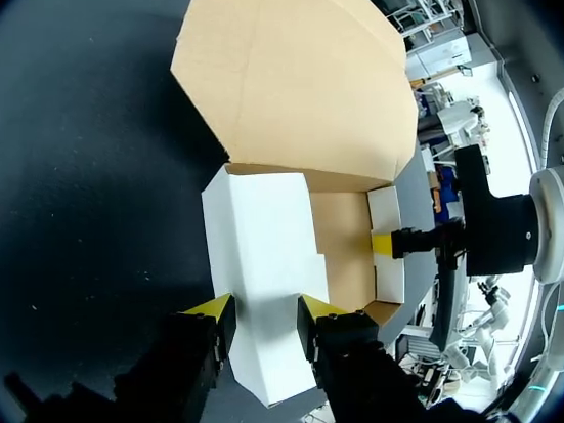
### Does pixel (x=109, y=288) appear closer to the camera than pixel (x=328, y=103) in this picture?
Yes.

### How far does pixel (x=307, y=398) lie from the point of view of this shot?
About 157 mm.

### What depth does the camera see pixel (x=376, y=81) at?
About 147 mm.

### From this vantage point, how far off is pixel (x=196, y=52)?
About 67 mm.

### Could you estimate how far pixel (x=335, y=348) is from the camera?
About 66 mm.

### What is the distance between the camera and pixel (x=120, y=102)?
About 98 mm.

